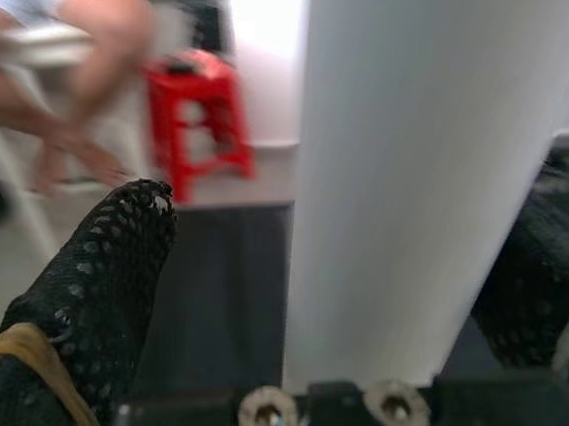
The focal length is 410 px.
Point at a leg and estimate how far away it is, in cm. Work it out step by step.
Location: (416, 142)
Opposite edges: (299, 154), (536, 172)
Size in pixels = √((536 − 299)² + (172 − 154)²) = 238 px
Real size ≈ 3.5 cm
Depth = focal length × real size / size in pixels = 410 × 3.5 / 238 = 6.0 cm
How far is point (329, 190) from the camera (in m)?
0.062
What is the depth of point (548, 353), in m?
0.063
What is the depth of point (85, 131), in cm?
90.9
